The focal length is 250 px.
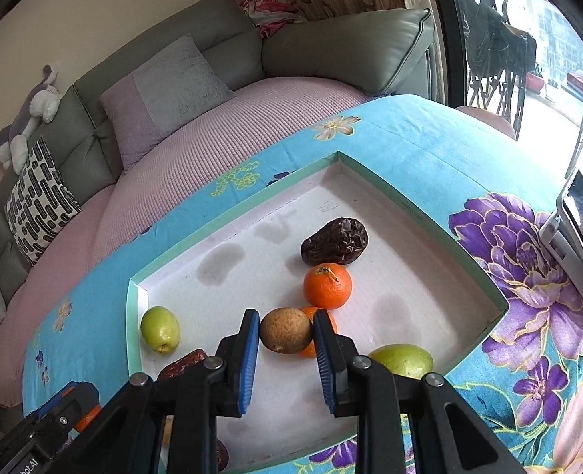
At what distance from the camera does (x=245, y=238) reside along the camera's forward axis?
0.262 meters

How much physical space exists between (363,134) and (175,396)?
354 millimetres

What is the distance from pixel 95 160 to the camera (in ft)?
2.322

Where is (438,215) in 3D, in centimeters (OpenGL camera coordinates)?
(13.8, 2.2, -19.9)

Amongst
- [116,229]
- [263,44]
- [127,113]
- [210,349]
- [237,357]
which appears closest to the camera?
[237,357]

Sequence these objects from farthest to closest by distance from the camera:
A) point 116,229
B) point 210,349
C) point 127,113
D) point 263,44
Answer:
1. point 263,44
2. point 127,113
3. point 116,229
4. point 210,349

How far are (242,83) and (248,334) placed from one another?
3.000 ft

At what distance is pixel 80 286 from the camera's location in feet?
1.094

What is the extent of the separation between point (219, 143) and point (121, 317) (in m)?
0.355

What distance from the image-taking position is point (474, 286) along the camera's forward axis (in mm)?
142

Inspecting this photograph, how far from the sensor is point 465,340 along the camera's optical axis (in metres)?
0.132

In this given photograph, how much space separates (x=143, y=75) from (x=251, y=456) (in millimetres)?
940

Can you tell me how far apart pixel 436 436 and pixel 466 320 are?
13.7 cm

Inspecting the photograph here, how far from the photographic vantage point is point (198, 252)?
0.265m

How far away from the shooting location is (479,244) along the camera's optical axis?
0.167 metres

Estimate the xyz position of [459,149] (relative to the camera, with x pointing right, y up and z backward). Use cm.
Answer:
(20.8, 11.1, -23.8)

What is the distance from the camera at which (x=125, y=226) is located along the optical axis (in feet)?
1.351

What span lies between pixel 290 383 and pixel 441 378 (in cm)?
12.4

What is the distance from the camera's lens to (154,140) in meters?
0.604

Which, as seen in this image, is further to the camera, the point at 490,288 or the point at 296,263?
the point at 296,263

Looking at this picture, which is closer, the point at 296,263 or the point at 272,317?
the point at 272,317

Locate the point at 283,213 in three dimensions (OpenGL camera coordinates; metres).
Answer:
(-0.009, 0.026, -0.267)
